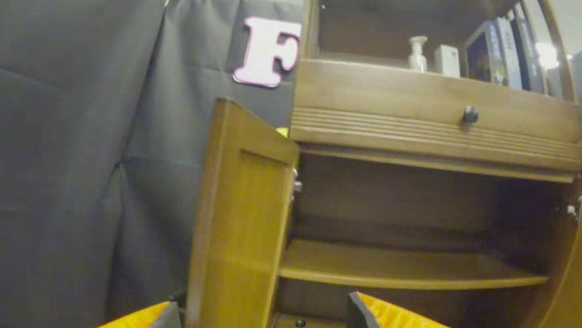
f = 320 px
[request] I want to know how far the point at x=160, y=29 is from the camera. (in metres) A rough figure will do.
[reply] 1.14
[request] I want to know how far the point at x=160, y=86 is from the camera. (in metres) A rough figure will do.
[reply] 1.09
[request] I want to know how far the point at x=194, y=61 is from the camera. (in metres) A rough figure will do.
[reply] 1.14
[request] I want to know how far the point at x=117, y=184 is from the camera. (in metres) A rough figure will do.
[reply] 0.99
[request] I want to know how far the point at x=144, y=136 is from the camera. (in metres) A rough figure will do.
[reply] 1.05
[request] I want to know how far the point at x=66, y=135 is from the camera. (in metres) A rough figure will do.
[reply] 0.74
